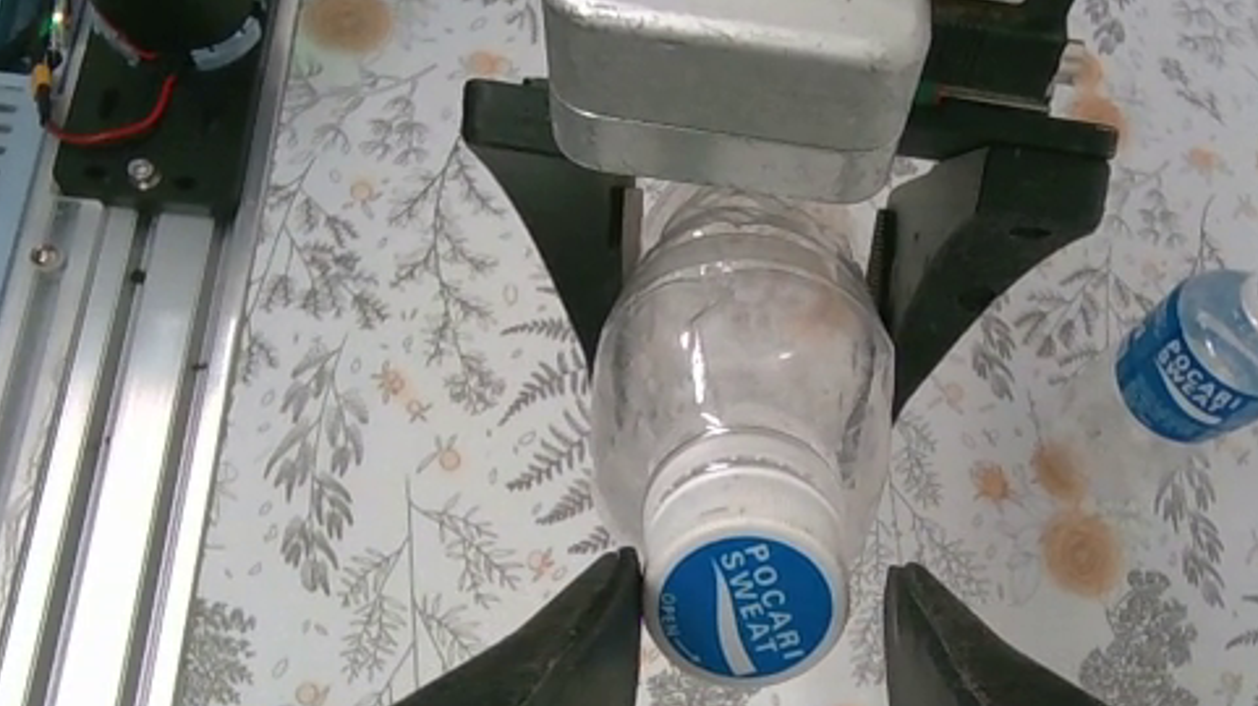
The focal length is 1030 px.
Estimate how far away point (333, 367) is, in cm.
43.4
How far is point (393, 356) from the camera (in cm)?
44.2
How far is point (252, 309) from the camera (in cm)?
43.5
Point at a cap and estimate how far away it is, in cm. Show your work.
Position in the image: (749, 594)
Opposite edges: (745, 461), (745, 683)
Apparent size = 683 - 461 = 222 px
Physical size ≈ 3.2 cm
Distance = focal length · physical size / apparent size = 1030 · 3.2 / 222 = 14.8 cm
